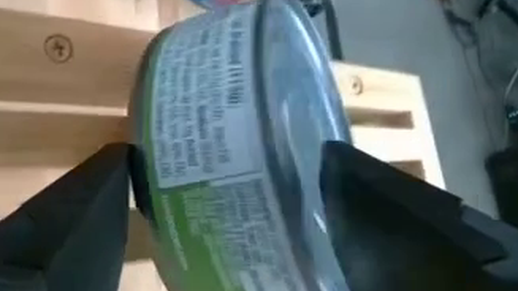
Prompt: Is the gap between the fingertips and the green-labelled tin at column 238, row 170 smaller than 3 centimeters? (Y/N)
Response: Y.

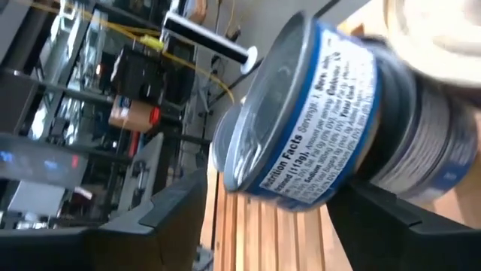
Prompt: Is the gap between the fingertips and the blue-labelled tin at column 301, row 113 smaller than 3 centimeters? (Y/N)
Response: N.

